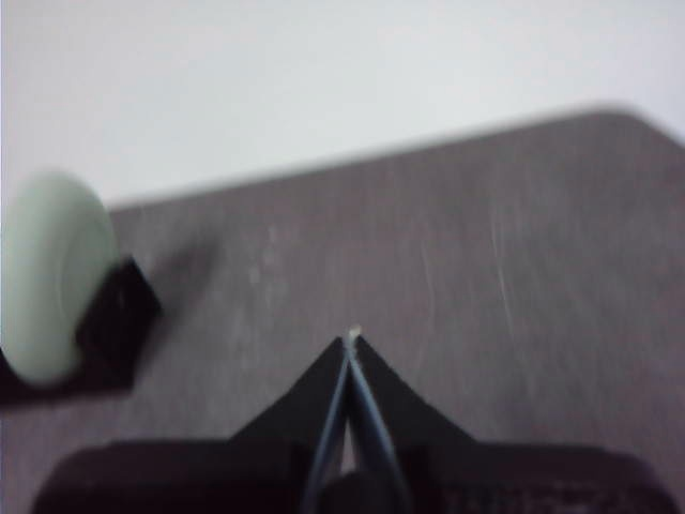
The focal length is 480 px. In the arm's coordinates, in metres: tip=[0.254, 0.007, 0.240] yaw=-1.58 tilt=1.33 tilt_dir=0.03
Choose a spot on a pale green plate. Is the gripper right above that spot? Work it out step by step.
Pale green plate: pixel (48, 276)
Where the gripper would land: below the image
Gap right in the image ≈ -0.244 m
Gap up in the image ≈ 0.193 m
Image right, in the arm's axes = (cos(yaw), sin(yaw)) = (cos(-1.58), sin(-1.58)) = (-0.009, -1.000)
Image up, in the arm's axes = (-sin(yaw), cos(yaw)) = (1.000, -0.009)
Move = gap right × image right + gap up × image up = -0.244 × (-0.009, -1.000) + 0.193 × (1.000, -0.009) = (0.195, 0.242) m
Goal = tip + move = (0.254, 0.007) + (0.195, 0.242) = (0.449, 0.249) m
Distance to move = √(0.195² + 0.242²) = 0.311 m
Lined up (within 0.02 m)? 0.311 ≥ 0.02, so no
